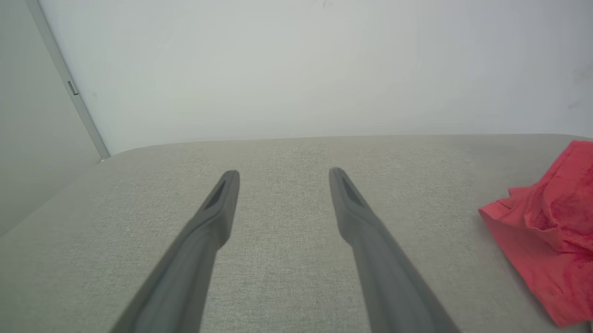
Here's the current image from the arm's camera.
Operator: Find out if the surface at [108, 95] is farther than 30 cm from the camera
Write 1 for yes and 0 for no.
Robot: 1
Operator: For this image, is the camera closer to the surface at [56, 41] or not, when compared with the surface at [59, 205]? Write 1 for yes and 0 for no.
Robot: 0
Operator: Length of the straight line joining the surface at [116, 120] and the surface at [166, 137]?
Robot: ~14.9 cm
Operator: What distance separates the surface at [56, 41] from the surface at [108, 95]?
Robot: ~16.9 cm
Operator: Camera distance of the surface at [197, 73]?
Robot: Estimated at 58.6 cm.
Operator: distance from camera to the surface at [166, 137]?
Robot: It's roughly 68.0 cm from the lens.
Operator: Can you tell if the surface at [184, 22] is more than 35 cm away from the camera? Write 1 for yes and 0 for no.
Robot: 1
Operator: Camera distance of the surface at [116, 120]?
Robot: Depth: 65.4 cm.
